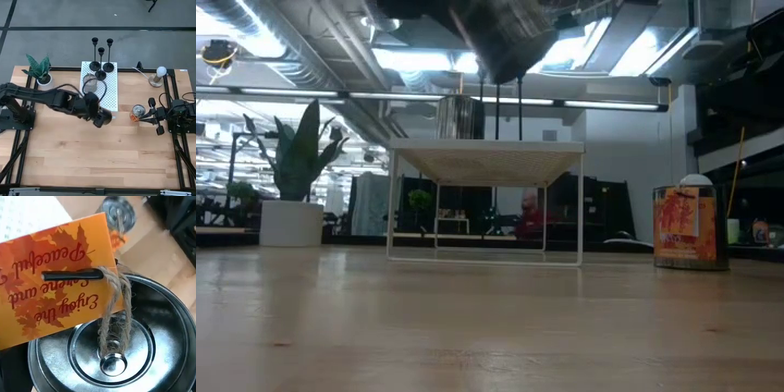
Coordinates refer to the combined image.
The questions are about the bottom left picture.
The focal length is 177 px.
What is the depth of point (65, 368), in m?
0.087
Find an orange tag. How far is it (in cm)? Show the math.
Position in the image: (33, 269)
Edges: (23, 236), (52, 333)
Apparent size = sqrt((52 - 23)**2 + (333 - 236)**2) = 101 px
Real size ~ 3.8 cm
Depth = focal length * real size / apparent size = 177 * 3.8 / 101 = 6.7 cm
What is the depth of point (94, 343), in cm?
8.4
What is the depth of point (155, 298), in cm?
8.1
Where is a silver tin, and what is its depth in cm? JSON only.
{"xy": [114, 345], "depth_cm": 7.8}
